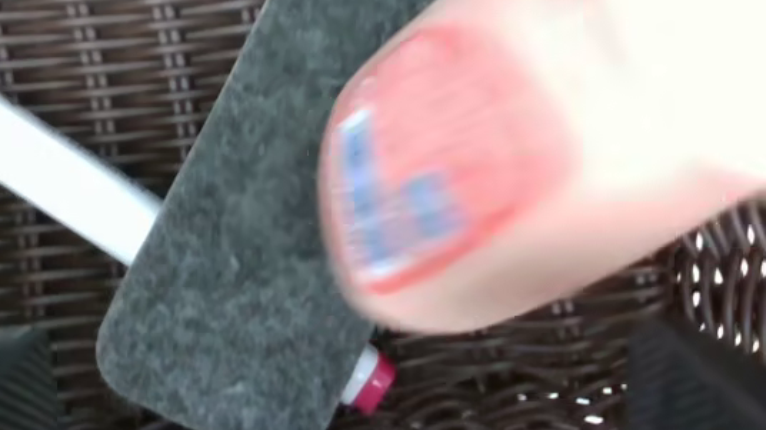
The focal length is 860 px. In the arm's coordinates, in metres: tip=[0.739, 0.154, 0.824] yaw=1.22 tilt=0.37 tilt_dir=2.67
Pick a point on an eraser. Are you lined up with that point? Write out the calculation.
Eraser: pixel (267, 205)
Going straight down, the gripper lands at: (319, 276)
Gap right in the picture ≈ -0.011 m
Gap up in the picture ≈ 0.014 m
Picture right, in the arm's axes = (cos(yaw), sin(yaw)) = (cos(1.22), sin(1.22)) = (0.344, 0.939)
Picture up, in the arm's axes = (-sin(yaw), cos(yaw)) = (-0.939, 0.344)
Move = gap right * picture right + gap up * picture up = -0.011 * (0.344, 0.939) + 0.014 * (-0.939, 0.344) = (-0.017, -0.006) m
Goal = tip + move = (0.739, 0.154) + (-0.017, -0.006) = (0.722, 0.148) m
Distance to move = sqrt((-0.017)^2 + (-0.006)^2) = 0.018 m
Lined up (within 0.02 m)? 0.018 < 0.02, so yes
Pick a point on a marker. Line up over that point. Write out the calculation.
Marker: pixel (25, 149)
Going straight down, the gripper lands at: (319, 276)
Gap right in the picture ≈ -0.064 m
Gap up in the picture ≈ 0.027 m
Picture right, in the arm's axes = (cos(yaw), sin(yaw)) = (cos(1.22), sin(1.22)) = (0.344, 0.939)
Picture up, in the arm's axes = (-sin(yaw), cos(yaw)) = (-0.939, 0.344)
Move = gap right * picture right + gap up * picture up = -0.064 * (0.344, 0.939) + 0.027 * (-0.939, 0.344) = (-0.047, -0.051) m
Goal = tip + move = (0.739, 0.154) + (-0.047, -0.051) = (0.692, 0.103) m
Distance to move = sqrt((-0.047)^2 + (-0.051)^2) = 0.069 m
Lined up before moving (within 0.02 m)? 0.069 >= 0.02, so no
